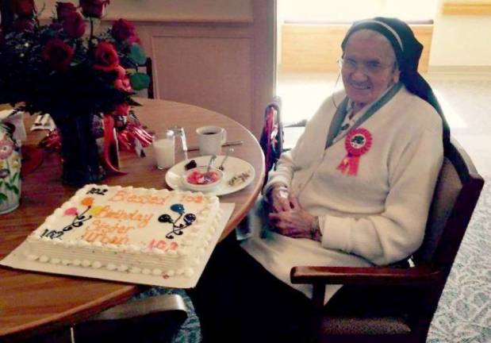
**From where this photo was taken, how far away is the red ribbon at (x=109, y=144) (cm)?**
170.2 centimetres.

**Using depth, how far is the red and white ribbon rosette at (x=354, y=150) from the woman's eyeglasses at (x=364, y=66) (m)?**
0.197 metres.

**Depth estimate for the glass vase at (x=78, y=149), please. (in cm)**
163.2 centimetres.

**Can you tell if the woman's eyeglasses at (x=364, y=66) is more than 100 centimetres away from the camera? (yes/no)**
Yes.

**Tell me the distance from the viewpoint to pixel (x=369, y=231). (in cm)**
164.7 centimetres.

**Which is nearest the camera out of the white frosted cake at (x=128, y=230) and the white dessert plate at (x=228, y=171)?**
The white frosted cake.

